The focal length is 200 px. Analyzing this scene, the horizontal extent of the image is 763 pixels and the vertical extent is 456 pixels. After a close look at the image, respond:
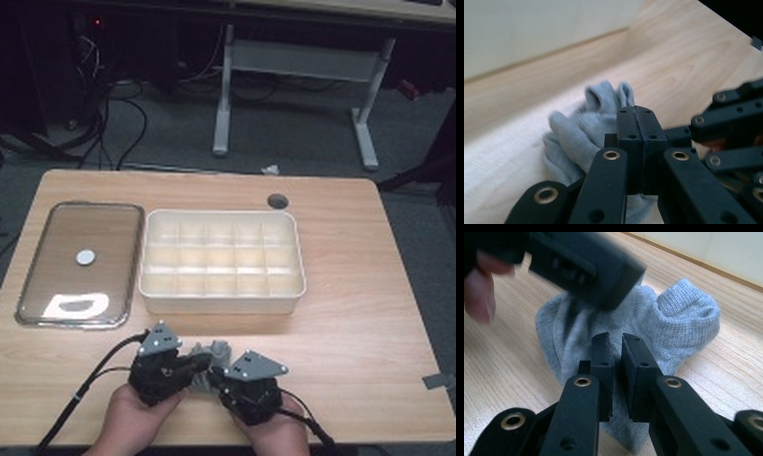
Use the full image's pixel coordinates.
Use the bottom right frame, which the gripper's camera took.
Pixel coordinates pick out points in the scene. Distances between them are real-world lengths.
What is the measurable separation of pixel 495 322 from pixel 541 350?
44 millimetres

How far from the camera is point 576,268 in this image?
0.240ft

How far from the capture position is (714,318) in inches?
3.41

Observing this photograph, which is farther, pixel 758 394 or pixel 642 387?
pixel 758 394

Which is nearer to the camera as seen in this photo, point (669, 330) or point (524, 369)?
point (669, 330)

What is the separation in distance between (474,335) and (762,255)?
196mm

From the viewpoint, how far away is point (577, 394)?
6.1cm

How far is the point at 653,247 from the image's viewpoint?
18.7 centimetres

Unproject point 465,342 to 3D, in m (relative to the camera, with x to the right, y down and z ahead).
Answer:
(-0.099, -0.001, 0.128)

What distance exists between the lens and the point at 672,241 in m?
0.171

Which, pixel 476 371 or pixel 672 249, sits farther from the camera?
pixel 672 249

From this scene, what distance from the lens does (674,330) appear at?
0.295 feet

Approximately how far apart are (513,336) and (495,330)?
16 millimetres

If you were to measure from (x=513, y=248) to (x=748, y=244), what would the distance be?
0.144 meters

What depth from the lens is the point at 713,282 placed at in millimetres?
160

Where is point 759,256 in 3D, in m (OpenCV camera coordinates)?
(0.094, -0.056, 0.138)

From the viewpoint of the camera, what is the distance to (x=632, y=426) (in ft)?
0.280

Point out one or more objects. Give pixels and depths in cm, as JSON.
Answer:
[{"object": "grey sock", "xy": [662, 321], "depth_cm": 9.1}]
